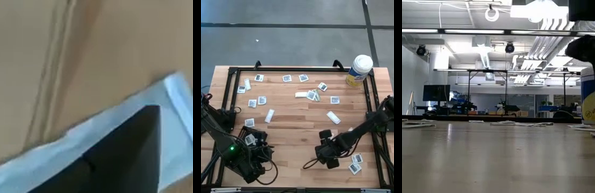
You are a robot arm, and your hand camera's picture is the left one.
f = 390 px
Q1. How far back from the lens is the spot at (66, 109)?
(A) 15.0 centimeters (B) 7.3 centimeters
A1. (A)

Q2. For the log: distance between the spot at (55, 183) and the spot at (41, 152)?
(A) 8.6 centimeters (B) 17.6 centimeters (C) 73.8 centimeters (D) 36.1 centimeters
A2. (A)

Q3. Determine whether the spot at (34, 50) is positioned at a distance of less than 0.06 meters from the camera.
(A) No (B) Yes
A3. (A)

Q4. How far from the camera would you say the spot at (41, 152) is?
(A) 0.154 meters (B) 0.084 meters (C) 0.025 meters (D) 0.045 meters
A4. (A)

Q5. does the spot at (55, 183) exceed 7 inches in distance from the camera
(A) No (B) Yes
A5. (A)

